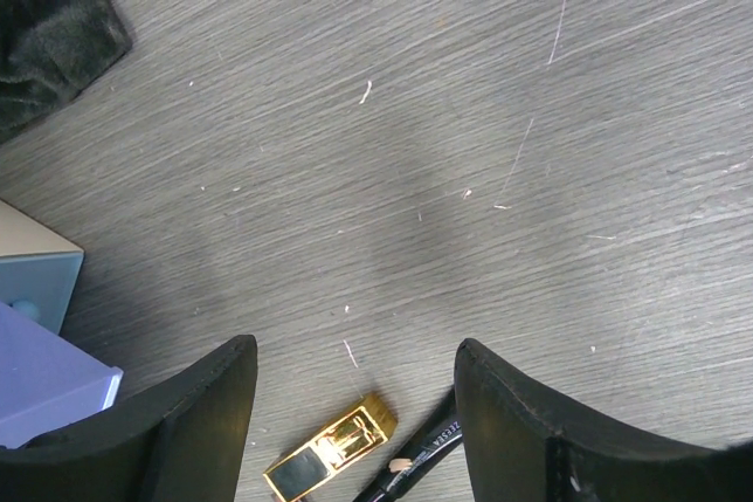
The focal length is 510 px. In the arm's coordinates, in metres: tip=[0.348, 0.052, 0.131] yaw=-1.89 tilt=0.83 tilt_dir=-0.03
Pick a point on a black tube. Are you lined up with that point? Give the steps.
Black tube: at (435, 439)
Spot straight below the gripper: (421, 302)
Gap right in the picture ≈ 0.011 m
Gap up in the picture ≈ -0.067 m
Picture right, in the arm's axes = (cos(yaw), sin(yaw)) = (cos(-1.89), sin(-1.89)) = (-0.314, -0.949)
Picture up, in the arm's axes = (-sin(yaw), cos(yaw)) = (0.949, -0.314)
Move = gap right × picture right + gap up × picture up = 0.011 × (-0.314, -0.949) + (-0.067) × (0.949, -0.314) = (-0.067, 0.011) m
New position = tip + move = (0.348, 0.052) + (-0.067, 0.011) = (0.281, 0.063) m
Distance to move = √((-0.067)² + 0.011²) = 0.068 m
Lined up (within 0.02 m)? 0.068 ≥ 0.02, so no
